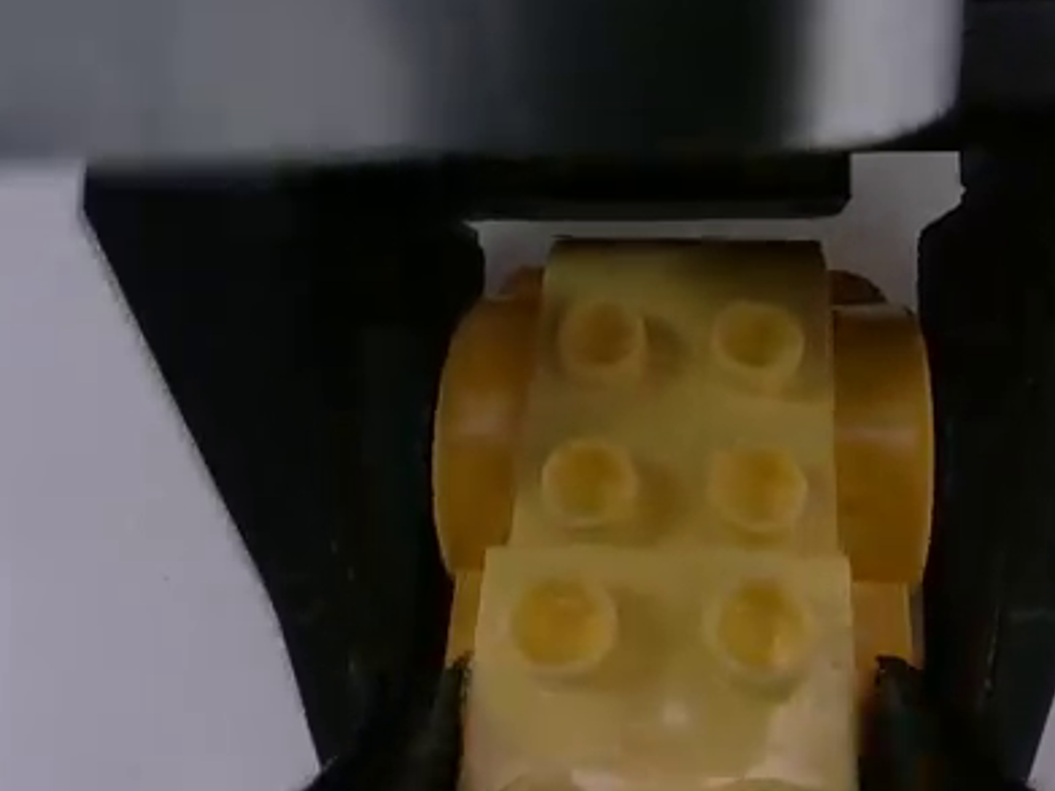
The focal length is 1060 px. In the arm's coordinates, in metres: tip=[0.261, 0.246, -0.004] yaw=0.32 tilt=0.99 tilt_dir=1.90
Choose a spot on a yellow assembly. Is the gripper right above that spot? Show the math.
Yellow assembly: pixel (673, 489)
Spot straight below the gripper: (669, 724)
Gap right in the picture ≈ 0.000 m
Gap up in the picture ≈ 0.020 m
Picture right, in the arm's axes = (cos(yaw), sin(yaw)) = (cos(0.32), sin(0.32)) = (0.949, 0.315)
Picture up, in the arm's axes = (-sin(yaw), cos(yaw)) = (-0.315, 0.949)
Move = gap right * picture right + gap up * picture up = 0.000 * (0.949, 0.315) + 0.020 * (-0.315, 0.949) = (-0.006, 0.019) m
Target = tip + move = (0.261, 0.246) + (-0.006, 0.019) = (0.255, 0.265) m
Distance to move = sqrt((-0.006)^2 + 0.019^2) = 0.01992 m
Lined up (within 0.02 m)? 0.01992 < 0.02, so yes
